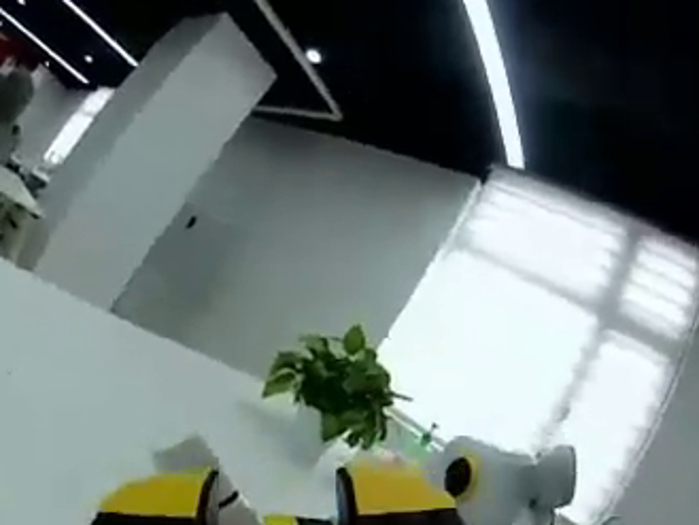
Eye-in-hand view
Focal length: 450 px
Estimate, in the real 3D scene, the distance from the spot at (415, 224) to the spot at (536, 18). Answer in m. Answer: around 1.59 m
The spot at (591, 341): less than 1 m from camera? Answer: no
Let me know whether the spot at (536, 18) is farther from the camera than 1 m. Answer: yes
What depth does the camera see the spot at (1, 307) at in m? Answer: around 0.65 m
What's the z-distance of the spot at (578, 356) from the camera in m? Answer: around 2.30 m
